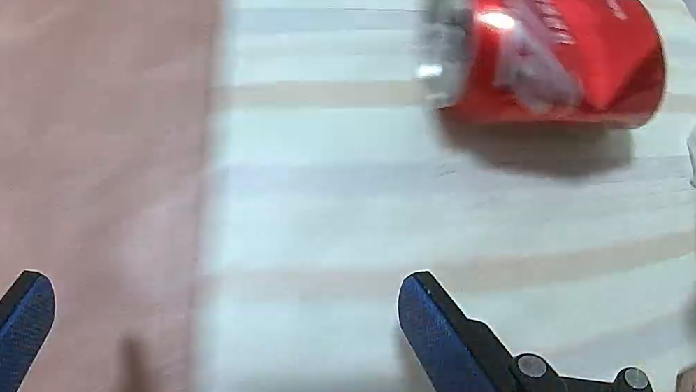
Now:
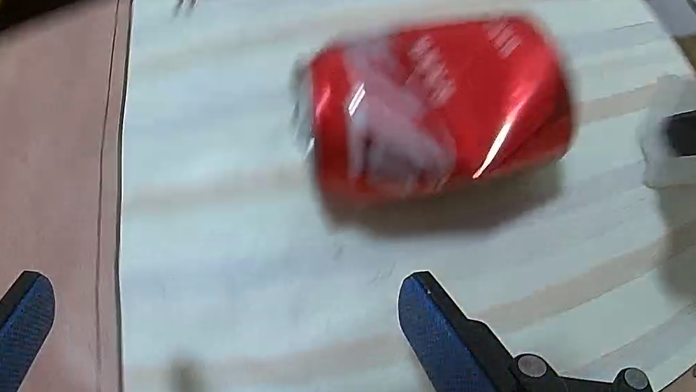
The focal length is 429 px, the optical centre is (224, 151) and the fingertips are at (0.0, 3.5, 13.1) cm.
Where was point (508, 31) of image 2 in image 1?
[619, 1]
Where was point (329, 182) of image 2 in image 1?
[470, 91]
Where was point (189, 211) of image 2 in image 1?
[301, 110]
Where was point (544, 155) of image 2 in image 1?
[636, 118]
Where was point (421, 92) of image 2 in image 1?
[558, 29]
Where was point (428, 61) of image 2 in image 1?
[553, 8]
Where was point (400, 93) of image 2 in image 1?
[540, 24]
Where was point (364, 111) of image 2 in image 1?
[519, 26]
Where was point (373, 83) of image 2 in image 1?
[520, 8]
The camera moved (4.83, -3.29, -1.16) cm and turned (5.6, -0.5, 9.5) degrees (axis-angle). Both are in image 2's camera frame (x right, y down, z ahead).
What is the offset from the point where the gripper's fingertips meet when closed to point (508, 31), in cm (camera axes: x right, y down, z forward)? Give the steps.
In image 1: (619, 1)
Lens distortion: too large to triangulate
Estimated depth: about 14.0 cm
Right of the camera: about 11.4 cm
Down from the camera: about -4.8 cm
Offset = (right, down, depth) - fingertips = (11.4, -4.8, 14.0) - (0.0, 3.5, 13.1) = (11.4, -8.3, 0.9) cm
Would closing now pinch that exact spot? no
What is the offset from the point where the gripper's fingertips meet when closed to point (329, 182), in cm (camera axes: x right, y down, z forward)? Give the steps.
In image 1: (470, 91)
Lens distortion: too large to triangulate
Estimated depth: about 14.7 cm
Right of the camera = (x - centre x) * depth / focal length = (329 - 224) * 14.7 / 429 = 3.6 cm
Down from the camera = (y - centre y) * depth / focal length = (182 - 151) * 14.7 / 429 = 1.1 cm
Offset = (right, down, depth) - fingertips = (3.6, 1.1, 14.7) - (0.0, 3.5, 13.1) = (3.6, -2.4, 1.6) cm
Would closing now pinch that exact spot? no
